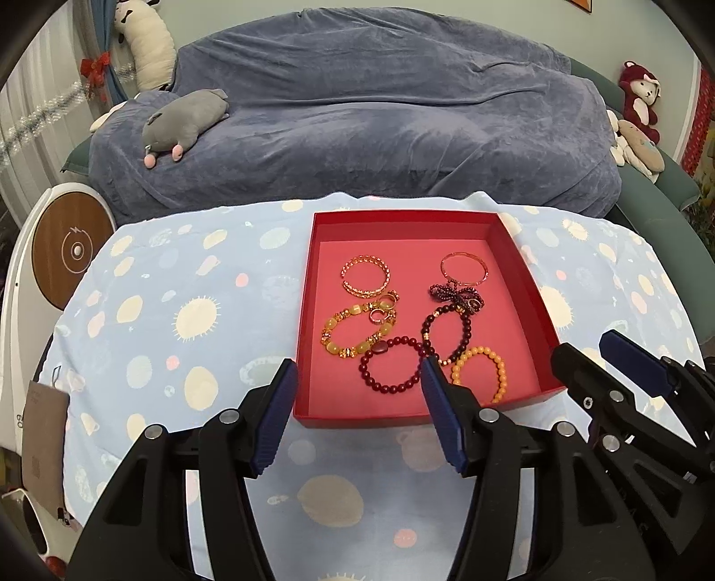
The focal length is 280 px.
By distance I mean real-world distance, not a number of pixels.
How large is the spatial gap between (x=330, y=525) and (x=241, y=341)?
202 mm

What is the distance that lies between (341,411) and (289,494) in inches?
3.59

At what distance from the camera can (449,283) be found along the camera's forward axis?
301mm

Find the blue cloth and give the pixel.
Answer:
(179,322)

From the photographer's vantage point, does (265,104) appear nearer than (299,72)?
No

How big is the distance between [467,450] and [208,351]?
27.8 centimetres

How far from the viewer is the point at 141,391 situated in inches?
8.91

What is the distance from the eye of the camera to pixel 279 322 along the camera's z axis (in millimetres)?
287

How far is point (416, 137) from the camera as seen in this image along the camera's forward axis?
737 millimetres

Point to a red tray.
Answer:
(309, 313)

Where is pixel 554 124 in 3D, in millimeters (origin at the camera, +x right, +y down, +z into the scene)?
(830, -699, 779)

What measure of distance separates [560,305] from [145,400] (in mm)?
517

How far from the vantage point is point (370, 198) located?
42.0cm

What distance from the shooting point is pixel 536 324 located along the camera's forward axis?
0.804ft

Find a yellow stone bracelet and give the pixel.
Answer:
(357, 330)

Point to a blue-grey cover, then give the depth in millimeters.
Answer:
(379,112), 827 millimeters

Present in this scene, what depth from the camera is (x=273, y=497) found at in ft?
0.579

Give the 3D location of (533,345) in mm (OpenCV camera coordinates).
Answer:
(188, 59, 248)

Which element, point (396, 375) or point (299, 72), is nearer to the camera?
point (396, 375)

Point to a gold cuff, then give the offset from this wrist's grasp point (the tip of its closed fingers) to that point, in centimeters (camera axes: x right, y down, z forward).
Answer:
(365, 276), offset (0.9, -5.1, 19.2)

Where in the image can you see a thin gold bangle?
(464, 270)

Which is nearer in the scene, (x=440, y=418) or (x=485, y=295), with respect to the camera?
(x=440, y=418)

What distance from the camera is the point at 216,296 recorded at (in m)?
0.308
